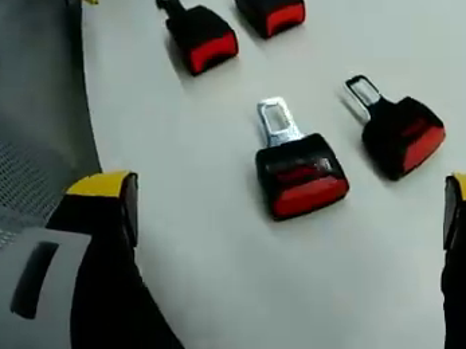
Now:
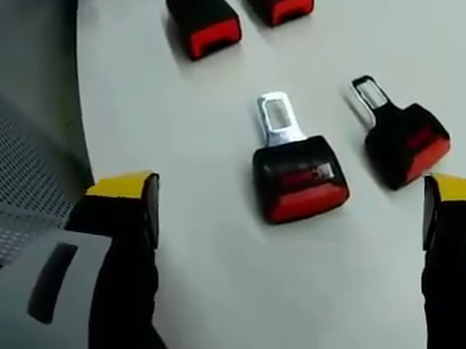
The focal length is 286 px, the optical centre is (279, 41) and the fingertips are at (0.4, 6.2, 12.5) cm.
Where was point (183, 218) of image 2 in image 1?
[192, 219]
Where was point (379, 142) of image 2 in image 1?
[375, 136]
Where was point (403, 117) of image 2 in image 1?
[397, 110]
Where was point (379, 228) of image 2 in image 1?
[381, 218]
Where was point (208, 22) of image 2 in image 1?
[206, 38]
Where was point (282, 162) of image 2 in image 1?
[282, 161]
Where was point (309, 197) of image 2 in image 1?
[311, 192]
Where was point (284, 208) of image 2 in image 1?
[287, 204]
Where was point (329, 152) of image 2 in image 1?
[327, 148]
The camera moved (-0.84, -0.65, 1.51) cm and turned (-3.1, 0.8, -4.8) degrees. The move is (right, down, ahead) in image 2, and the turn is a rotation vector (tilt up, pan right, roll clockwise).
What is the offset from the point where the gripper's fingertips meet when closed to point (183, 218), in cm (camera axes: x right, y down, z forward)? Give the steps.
Match in image 1: (192, 219)
Lens distortion: large, but it mostly cancels out here
With the camera's turn undone = (192, 219) rotated by (3.1, -0.8, 4.8) degrees = (177, 191)
Shift in y = 191 - 218 = -27 px
Pixels from centre = 191 - 41 = 150 px
Depth = (focal length · move down - pixels from centre · move ahead) / shift = (286 · (-0.65) - 150 · 1.51) / (-27) = (-185.9 - 226.5) / (-27) = -412.4 / (-27) = 15.3 cm
Right of the camera ≈ -6.3 cm
Down from the camera ≈ 11.6 cm
From the fingertips = (right, down, depth) - fingertips = (-6.3, 11.6, 15.3) - (0.4, 6.2, 12.5) = (-6.7, 5.4, 2.8) cm
Would closing now pinch that exact spot? no
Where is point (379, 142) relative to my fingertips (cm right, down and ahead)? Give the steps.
Match in image 1: (375, 136)
Lens distortion: too large to triangulate
Depth by eye ≈ 17.9 cm
Right of the camera ≈ 6.8 cm
Down from the camera ≈ 7.0 cm
From the fingertips = (right, down, depth) - fingertips = (6.8, 7.0, 17.9) - (0.4, 6.2, 12.5) = (6.4, 0.8, 5.4) cm
Would closing now pinch that exact spot? no
